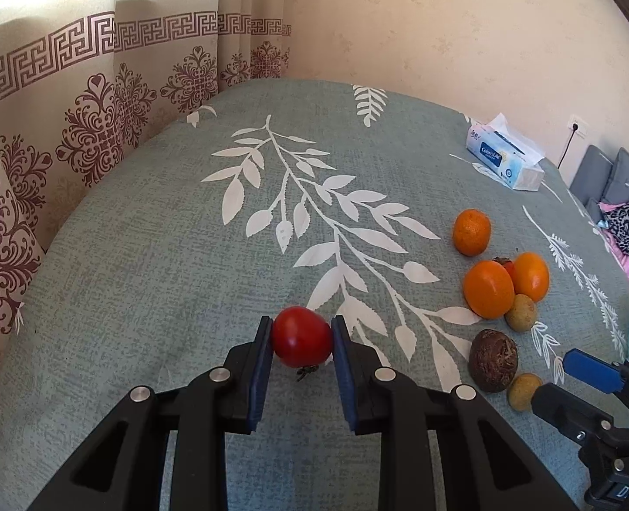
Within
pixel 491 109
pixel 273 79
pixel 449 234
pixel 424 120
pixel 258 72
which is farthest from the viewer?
pixel 491 109

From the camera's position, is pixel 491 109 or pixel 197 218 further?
pixel 491 109

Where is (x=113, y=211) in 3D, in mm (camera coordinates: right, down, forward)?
(-153, -34, 161)

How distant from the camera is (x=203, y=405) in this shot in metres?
0.062

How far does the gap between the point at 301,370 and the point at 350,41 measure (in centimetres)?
112.8

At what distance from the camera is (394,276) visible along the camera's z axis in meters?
0.180

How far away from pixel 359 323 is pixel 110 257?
0.538 ft

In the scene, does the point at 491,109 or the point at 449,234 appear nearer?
the point at 449,234

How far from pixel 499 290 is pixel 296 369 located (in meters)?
0.138

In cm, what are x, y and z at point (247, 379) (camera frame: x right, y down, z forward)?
(-2.1, 4.0, 7.7)

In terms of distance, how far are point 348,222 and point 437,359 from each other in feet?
0.399

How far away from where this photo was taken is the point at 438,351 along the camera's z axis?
0.143 meters

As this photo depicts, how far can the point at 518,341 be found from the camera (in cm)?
15.1

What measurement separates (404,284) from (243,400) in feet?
0.448

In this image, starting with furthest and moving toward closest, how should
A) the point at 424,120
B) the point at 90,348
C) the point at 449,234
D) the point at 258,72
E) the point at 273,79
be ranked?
the point at 258,72, the point at 273,79, the point at 424,120, the point at 449,234, the point at 90,348

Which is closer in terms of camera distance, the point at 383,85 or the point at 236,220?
the point at 236,220

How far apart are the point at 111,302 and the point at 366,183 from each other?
233 millimetres

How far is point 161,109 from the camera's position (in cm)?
36.3

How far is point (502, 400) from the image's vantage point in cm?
12.0

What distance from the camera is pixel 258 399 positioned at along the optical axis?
0.245ft

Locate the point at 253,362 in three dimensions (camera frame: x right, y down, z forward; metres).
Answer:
(-0.021, 0.037, 0.086)

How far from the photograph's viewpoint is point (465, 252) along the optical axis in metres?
0.196

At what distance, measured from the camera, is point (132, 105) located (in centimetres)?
29.7
